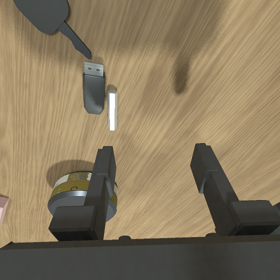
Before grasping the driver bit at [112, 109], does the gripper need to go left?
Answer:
Yep.
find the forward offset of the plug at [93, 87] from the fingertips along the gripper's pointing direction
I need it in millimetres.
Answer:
44 millimetres.
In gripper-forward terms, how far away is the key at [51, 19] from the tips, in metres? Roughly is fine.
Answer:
0.05 metres.
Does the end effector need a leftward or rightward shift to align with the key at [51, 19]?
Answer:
Left.
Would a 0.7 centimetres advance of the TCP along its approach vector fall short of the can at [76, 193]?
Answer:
Yep.
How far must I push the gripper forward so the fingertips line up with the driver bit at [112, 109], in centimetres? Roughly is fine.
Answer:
4 centimetres.
